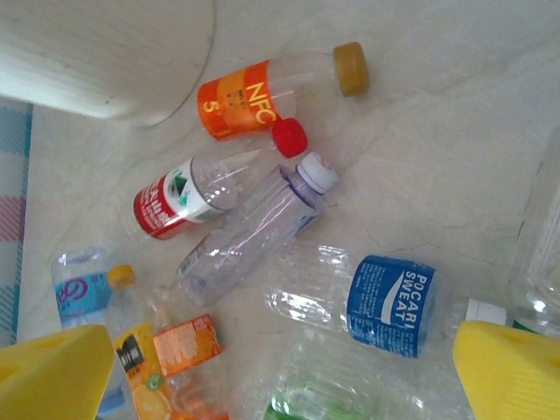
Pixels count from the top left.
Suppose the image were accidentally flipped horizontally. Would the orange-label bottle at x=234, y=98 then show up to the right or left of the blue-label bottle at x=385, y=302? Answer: right
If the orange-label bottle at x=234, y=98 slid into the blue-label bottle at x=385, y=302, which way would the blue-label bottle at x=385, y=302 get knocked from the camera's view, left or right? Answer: right
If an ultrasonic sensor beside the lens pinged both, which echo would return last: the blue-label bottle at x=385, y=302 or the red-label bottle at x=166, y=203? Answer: the red-label bottle
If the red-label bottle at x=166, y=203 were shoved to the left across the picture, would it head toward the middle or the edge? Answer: the edge
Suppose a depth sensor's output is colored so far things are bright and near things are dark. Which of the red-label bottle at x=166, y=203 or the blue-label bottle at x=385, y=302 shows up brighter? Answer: the red-label bottle
